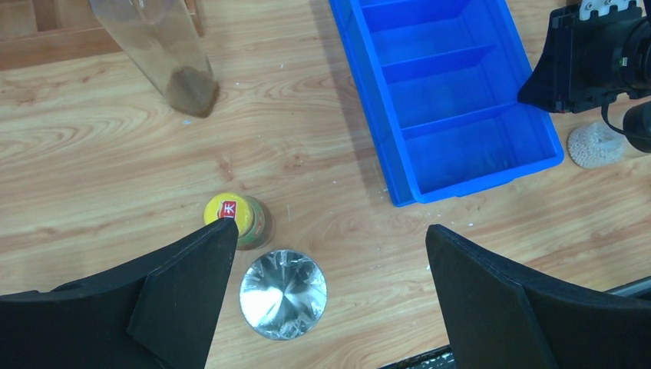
Question: Is the blue bin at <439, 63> still farther away than 0.14 meters along the line the tool tip is pointing?
A) No
B) Yes
Answer: B

Question: my fingertips and the tall bottle at <147, 24>, less than 0.16 meters apart?
A) Yes
B) No
Answer: B

Question: For the next grasp on the blue bin, shift left or shift right?
A) right
B) left
Answer: A

